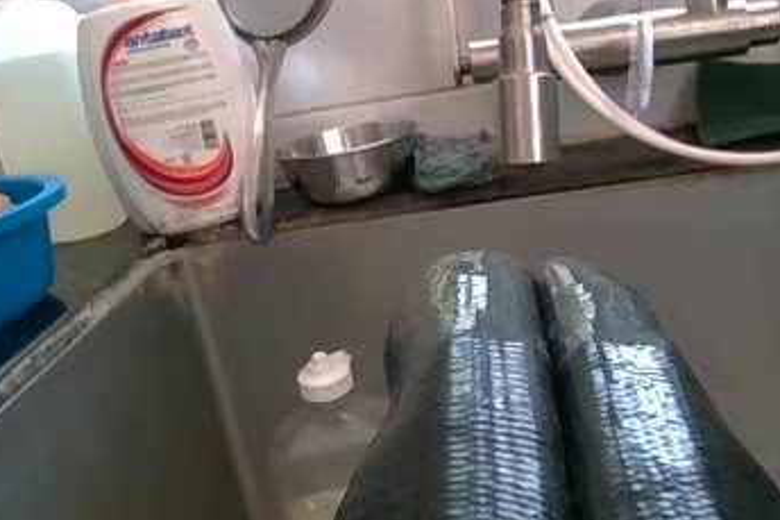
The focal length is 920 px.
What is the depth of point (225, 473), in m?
0.55
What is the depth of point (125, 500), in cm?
44.1
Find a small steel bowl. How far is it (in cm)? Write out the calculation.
Pixel: (336, 166)
Edge pixels: (286, 173), (412, 154)
Size in pixels = sqrt((412 - 286)^2 + (173 - 154)^2) = 127 px
True size ≈ 7.3 cm
Distance from the camera = focal length * true size / size in pixels = 920 * 7.3 / 127 = 52.9 cm
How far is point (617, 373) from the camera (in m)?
0.07
